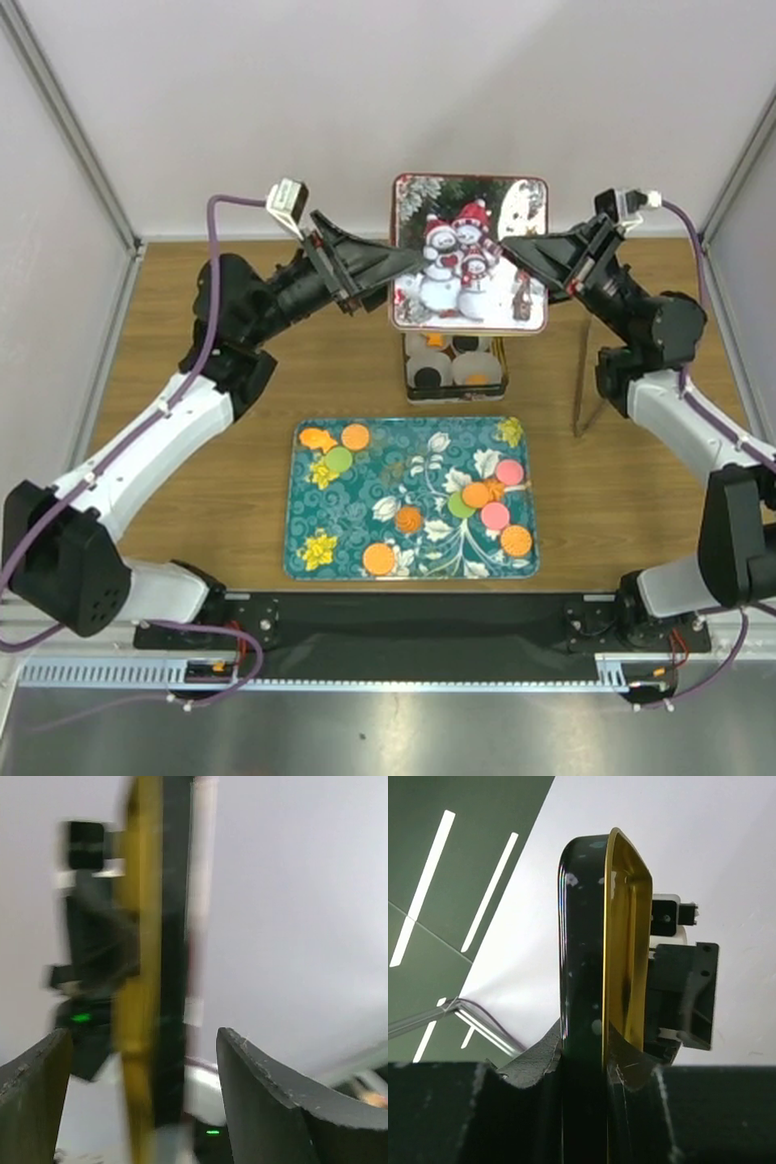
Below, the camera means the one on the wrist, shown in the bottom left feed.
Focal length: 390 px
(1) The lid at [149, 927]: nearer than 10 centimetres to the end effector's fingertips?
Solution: Yes
